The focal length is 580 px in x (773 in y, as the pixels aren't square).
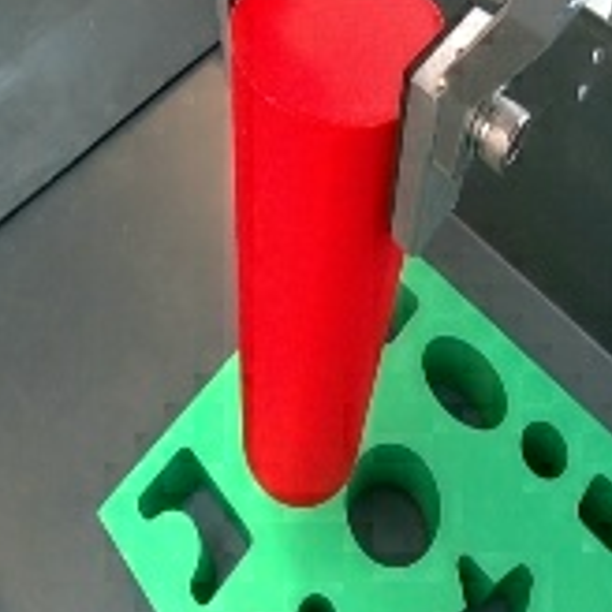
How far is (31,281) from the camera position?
466 millimetres

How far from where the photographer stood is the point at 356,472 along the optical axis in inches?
13.76

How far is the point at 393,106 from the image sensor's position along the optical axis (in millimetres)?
121

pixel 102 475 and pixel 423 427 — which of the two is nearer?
pixel 423 427

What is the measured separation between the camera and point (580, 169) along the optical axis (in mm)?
370

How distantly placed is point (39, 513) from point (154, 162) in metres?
0.236

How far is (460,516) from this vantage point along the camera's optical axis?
1.076 feet

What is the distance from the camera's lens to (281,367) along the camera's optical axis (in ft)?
0.581

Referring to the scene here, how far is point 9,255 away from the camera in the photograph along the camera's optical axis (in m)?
0.478

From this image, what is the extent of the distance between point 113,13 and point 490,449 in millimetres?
425

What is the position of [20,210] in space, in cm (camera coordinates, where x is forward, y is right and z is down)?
(49.7, -24.7, -6.2)

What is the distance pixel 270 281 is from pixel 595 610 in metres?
0.250

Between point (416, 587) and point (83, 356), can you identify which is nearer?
point (416, 587)

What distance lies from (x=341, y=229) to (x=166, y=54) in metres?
0.462

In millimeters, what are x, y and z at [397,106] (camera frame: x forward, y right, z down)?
(121, 19, -32)

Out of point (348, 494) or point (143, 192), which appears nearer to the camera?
point (348, 494)

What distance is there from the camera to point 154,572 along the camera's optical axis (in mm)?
323

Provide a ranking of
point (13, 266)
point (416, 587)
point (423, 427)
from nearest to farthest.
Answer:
1. point (416, 587)
2. point (423, 427)
3. point (13, 266)

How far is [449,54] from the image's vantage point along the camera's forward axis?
113 millimetres

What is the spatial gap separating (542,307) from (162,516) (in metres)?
0.289

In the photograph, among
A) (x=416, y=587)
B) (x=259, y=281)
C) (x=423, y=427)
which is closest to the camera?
(x=259, y=281)

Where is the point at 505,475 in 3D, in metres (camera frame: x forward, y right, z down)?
(0.336, 0.113, 0.072)

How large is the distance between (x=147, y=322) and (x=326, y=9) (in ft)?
1.125
